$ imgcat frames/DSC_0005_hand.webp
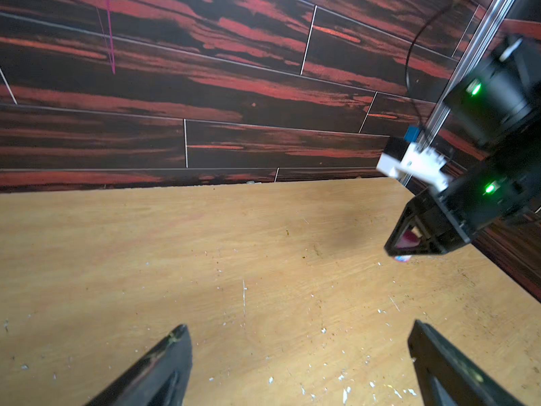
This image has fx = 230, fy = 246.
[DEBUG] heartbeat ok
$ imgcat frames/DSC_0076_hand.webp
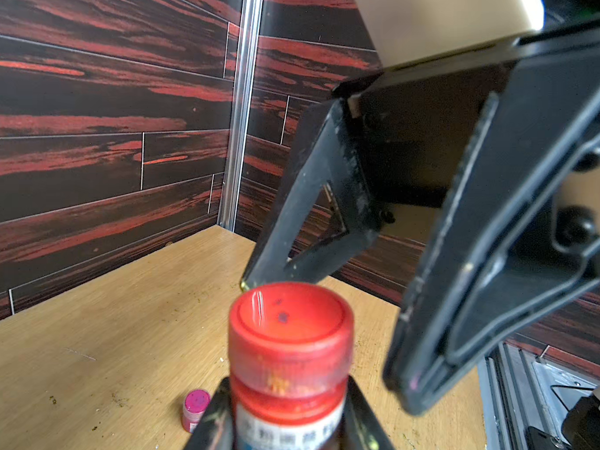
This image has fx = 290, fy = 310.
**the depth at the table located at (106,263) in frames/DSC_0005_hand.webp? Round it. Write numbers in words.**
Thirty-eight centimetres

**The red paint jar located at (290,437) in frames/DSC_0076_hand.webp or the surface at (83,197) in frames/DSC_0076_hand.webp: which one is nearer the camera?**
The red paint jar located at (290,437) in frames/DSC_0076_hand.webp

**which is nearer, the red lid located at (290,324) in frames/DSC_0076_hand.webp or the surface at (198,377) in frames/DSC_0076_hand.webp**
The red lid located at (290,324) in frames/DSC_0076_hand.webp

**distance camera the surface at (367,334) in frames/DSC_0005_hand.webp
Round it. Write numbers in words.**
Thirty-five centimetres

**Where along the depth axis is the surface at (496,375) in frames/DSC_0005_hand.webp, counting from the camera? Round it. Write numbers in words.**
Thirty-two centimetres

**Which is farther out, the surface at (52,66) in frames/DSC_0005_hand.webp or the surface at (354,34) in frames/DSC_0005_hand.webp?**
The surface at (354,34) in frames/DSC_0005_hand.webp

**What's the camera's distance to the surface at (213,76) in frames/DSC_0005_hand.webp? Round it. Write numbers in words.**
Forty-three centimetres

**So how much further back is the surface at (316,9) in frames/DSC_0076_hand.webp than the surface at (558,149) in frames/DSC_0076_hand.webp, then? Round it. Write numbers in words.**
Fifty-six centimetres

